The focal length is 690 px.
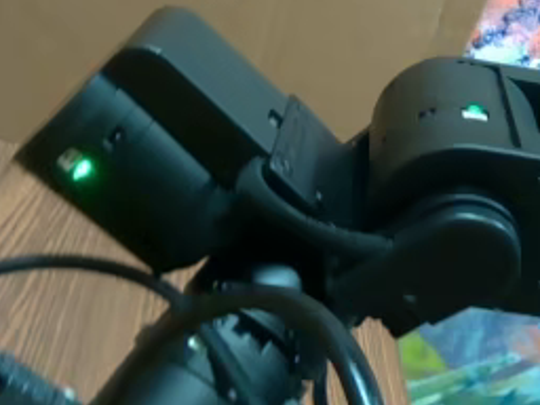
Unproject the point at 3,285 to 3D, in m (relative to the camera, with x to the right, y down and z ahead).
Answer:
(-0.231, 0.075, 0.649)

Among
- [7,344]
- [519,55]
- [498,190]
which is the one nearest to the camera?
[498,190]

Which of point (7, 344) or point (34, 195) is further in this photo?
point (34, 195)

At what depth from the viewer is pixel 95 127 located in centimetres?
20.6

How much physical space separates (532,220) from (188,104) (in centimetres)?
10.4

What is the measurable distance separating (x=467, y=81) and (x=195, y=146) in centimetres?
8.4

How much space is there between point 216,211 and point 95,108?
0.146ft

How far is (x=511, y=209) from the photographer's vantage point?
186mm

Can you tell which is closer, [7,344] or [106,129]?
[106,129]

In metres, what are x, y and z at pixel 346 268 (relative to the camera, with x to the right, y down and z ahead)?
(0.023, 0.019, 0.200)

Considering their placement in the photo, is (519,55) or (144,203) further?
(519,55)

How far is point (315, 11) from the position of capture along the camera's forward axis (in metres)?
0.731

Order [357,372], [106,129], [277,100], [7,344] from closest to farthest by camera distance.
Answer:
[357,372], [106,129], [277,100], [7,344]

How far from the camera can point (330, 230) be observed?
19.9 centimetres

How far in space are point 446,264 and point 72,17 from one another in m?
0.639

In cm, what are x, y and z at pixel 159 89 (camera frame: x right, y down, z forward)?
(-3.0, -3.2, 20.4)

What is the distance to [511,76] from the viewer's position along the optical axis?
21.4 centimetres

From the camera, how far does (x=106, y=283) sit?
26.84 inches

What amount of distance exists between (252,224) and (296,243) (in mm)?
15

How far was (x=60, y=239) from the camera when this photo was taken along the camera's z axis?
0.717 m

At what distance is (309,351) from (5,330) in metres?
0.448

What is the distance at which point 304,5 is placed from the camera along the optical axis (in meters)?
0.728

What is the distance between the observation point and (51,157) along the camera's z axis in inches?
8.31
